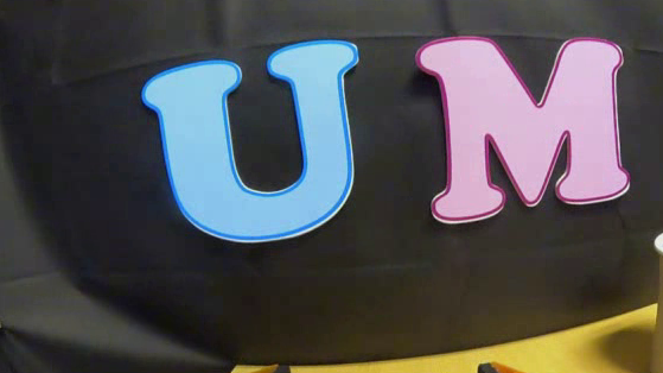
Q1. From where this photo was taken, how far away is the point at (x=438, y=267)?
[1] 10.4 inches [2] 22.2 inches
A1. 2

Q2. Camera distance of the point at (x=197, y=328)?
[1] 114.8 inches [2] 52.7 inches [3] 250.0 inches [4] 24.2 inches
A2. 4

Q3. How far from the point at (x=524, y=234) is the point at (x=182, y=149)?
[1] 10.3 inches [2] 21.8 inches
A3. 2

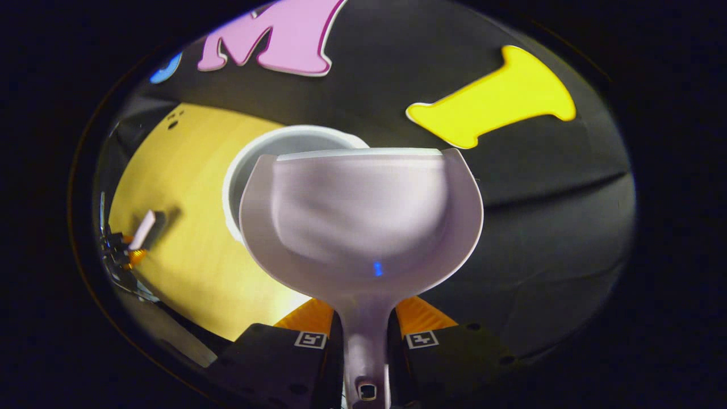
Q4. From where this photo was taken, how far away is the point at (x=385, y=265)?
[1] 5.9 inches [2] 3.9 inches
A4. 1

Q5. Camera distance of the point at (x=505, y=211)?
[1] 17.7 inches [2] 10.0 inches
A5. 1

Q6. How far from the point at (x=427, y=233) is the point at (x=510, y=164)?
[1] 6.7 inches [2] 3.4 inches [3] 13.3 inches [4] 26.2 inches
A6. 3

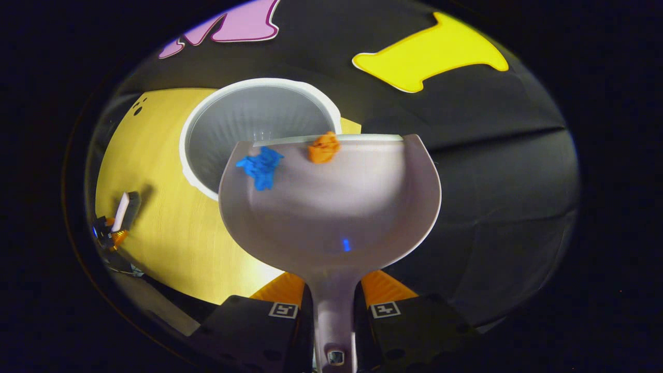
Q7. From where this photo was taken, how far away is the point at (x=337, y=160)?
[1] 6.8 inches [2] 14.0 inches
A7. 1

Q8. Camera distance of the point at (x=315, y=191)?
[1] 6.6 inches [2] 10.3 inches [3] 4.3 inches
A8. 1

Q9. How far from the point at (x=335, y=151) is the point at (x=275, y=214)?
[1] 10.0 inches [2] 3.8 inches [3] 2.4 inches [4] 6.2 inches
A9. 2

